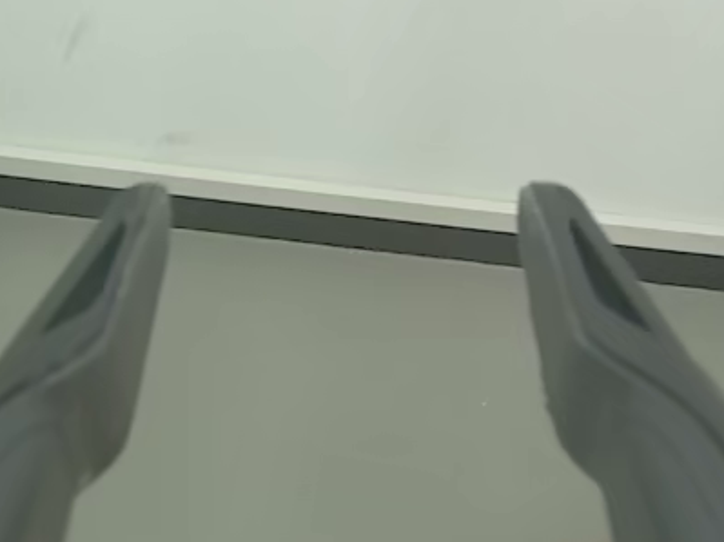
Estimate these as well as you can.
At what distance from the camera does the spot at pixel (198,196) appear in cm? Format: JSON

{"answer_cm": 79.3}

Is it more than 50 cm from the camera to the spot at pixel (131,149)? Format: JSON

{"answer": true}

The spot at pixel (305,347) from the spot at pixel (331,127), distance in cm? Format: JSON

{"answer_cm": 18.7}

What distance separates the spot at pixel (207,354) from the camera in cm? Format: JSON

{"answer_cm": 72.6}

Need depth of the spot at pixel (331,127) from the camera. Give it in cm. Format: JSON

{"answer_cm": 74.5}

Guess how far the spot at pixel (238,506) is from the lens. Give it in cm. Format: JSON

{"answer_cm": 63.1}

